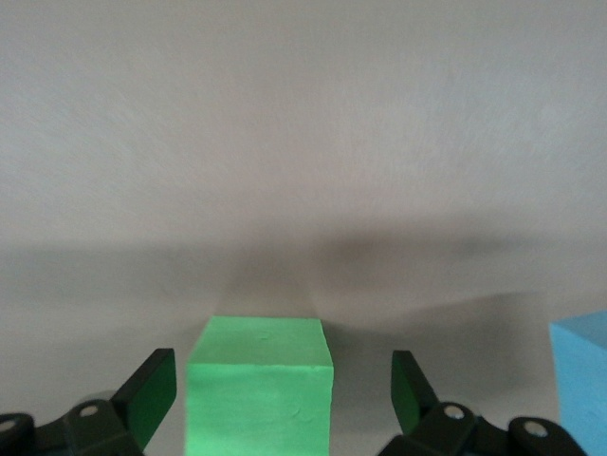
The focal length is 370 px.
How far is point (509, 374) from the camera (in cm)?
21.4
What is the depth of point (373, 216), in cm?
20.0
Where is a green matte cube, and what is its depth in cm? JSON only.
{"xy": [261, 389], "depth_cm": 14.1}
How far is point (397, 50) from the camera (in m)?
0.191
